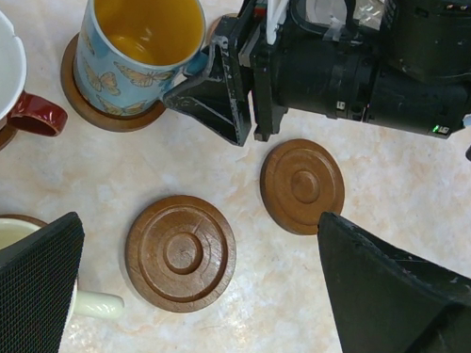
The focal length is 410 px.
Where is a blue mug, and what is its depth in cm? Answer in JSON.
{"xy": [141, 33], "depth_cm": 37.4}
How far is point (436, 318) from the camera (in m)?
0.074
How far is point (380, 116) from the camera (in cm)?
23.9
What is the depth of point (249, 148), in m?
0.448
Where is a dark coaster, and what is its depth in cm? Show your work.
Position in the image: (180, 240)
Endpoints: (180, 196), (180, 312)
Apparent span = 312 - 196 = 116 px
Actual span ≈ 10.7 cm
Distance from the camera = focal length · actual span / apparent span = 410 · 10.7 / 116 = 37.8 cm
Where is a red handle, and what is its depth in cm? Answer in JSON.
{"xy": [39, 118], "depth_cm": 28.8}
